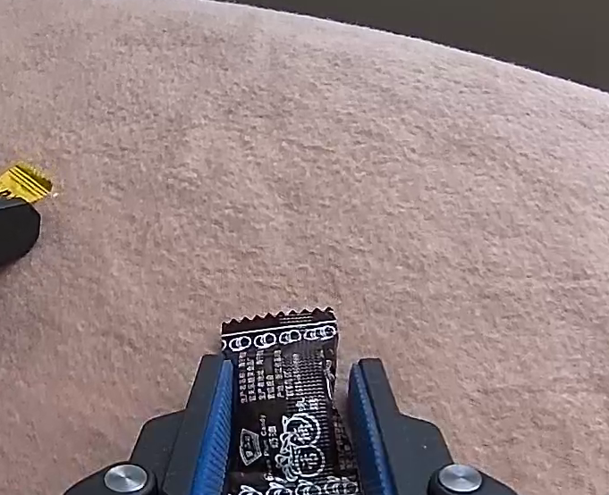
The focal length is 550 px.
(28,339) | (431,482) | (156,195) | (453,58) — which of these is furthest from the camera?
(453,58)

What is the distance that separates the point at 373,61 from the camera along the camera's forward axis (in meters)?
0.20

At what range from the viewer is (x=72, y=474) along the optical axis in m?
0.12

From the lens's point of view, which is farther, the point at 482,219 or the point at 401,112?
the point at 401,112

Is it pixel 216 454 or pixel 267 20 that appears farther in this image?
pixel 267 20

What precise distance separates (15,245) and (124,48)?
0.10 meters

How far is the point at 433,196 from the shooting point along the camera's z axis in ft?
0.52

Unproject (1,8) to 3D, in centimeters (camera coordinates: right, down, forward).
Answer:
(-16.2, -12.8, 24.4)

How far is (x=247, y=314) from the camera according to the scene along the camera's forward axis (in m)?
0.14

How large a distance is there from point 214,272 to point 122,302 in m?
0.03

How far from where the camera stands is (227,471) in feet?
0.35

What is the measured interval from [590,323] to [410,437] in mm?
72

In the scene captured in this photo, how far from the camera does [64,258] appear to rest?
0.499 feet

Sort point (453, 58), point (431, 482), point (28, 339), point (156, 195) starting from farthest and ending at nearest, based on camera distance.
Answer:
1. point (453, 58)
2. point (156, 195)
3. point (28, 339)
4. point (431, 482)

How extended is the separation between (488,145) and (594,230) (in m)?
0.04

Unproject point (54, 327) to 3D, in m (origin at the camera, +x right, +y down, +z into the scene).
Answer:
(-0.069, 0.022, 0.140)

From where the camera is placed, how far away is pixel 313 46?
0.20m

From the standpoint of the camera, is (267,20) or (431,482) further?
(267,20)

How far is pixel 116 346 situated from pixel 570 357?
11.7 cm

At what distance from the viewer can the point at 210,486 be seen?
0.280ft

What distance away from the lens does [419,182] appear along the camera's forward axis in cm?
16.2

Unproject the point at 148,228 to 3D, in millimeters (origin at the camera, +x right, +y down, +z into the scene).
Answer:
(-45, -6, 157)
